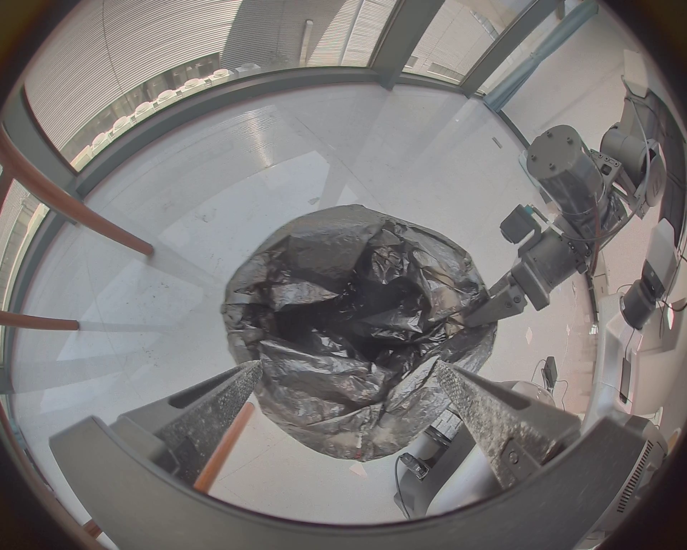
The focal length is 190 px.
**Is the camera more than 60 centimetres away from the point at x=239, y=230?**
Nope.

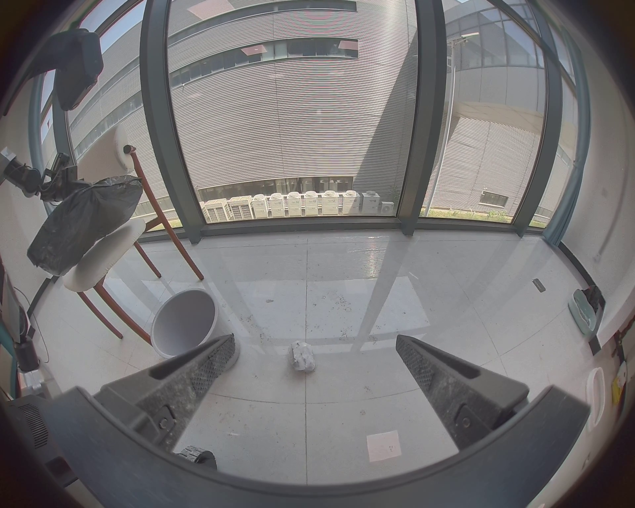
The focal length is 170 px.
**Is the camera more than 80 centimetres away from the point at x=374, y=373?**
Nope.

